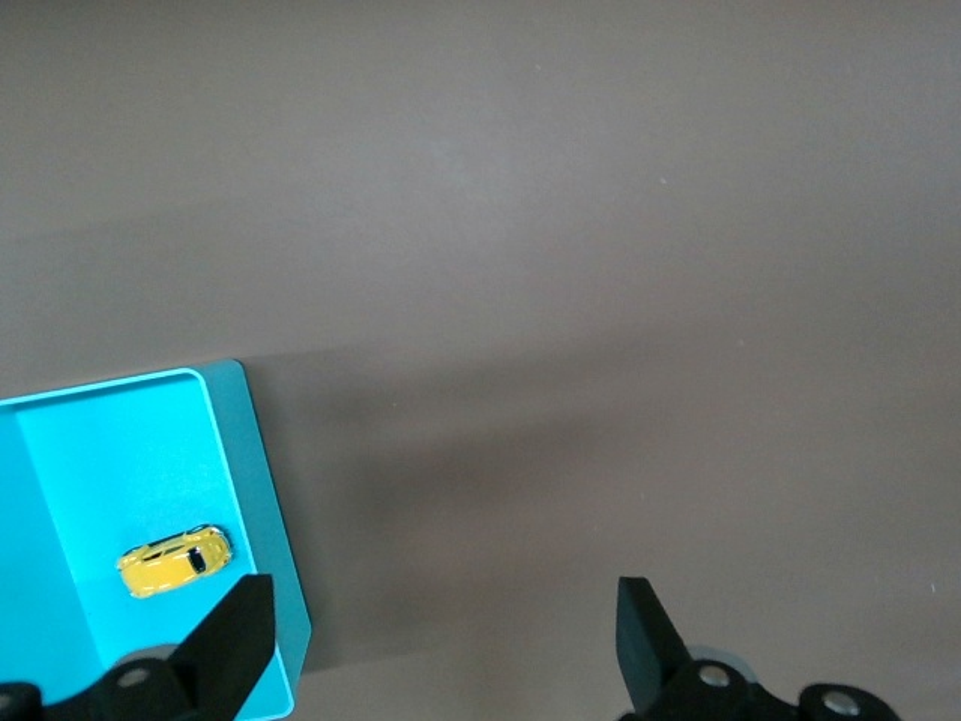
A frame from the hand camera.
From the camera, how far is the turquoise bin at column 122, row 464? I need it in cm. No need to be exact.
Depth: 57 centimeters.
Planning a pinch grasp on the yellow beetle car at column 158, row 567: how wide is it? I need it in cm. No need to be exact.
About 5 centimeters across.
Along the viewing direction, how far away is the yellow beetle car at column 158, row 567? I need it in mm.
That's 557 millimeters.
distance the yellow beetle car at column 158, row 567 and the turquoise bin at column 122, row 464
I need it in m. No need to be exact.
Around 0.11 meters.
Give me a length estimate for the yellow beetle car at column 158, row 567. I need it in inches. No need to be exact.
Best guess, 4 inches.
